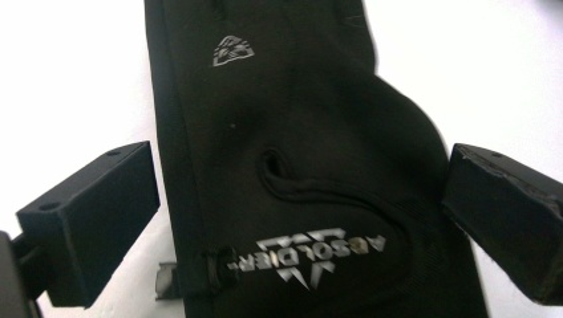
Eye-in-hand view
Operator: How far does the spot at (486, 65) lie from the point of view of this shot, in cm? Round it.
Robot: 16 centimeters
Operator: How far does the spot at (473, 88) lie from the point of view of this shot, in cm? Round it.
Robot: 15 centimeters
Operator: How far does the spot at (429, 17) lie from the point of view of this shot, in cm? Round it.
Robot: 17 centimeters
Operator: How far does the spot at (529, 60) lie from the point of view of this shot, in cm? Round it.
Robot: 16 centimeters
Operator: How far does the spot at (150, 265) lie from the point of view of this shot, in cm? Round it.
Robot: 11 centimeters
